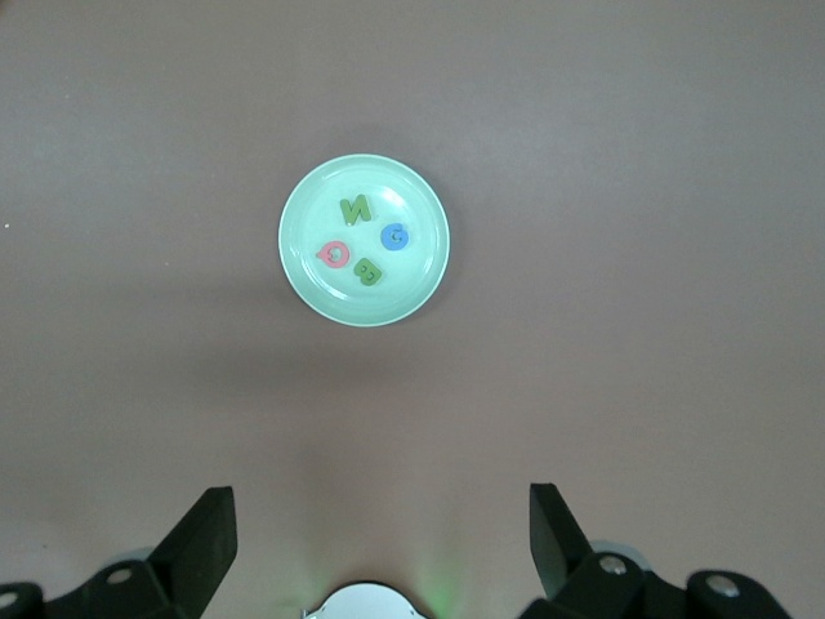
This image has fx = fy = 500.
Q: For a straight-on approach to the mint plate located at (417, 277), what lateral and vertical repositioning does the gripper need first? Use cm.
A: Correction is 1.7 cm to the right and 4.9 cm up.
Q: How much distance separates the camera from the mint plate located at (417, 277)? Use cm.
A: Roughly 60.0 cm from the viewpoint.
